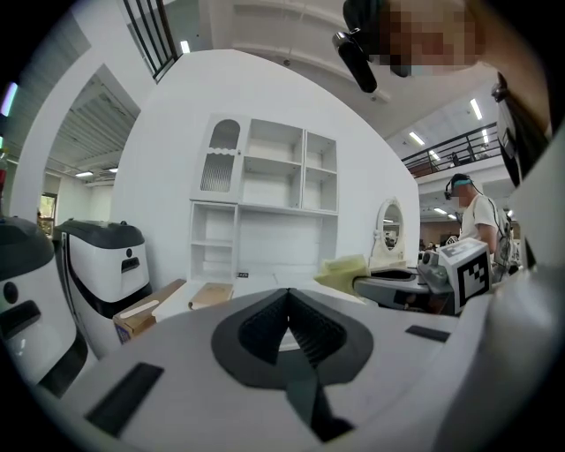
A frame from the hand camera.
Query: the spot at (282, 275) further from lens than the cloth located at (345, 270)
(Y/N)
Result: Y
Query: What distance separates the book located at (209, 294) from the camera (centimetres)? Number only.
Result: 53.1
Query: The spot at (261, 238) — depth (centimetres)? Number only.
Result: 105.4
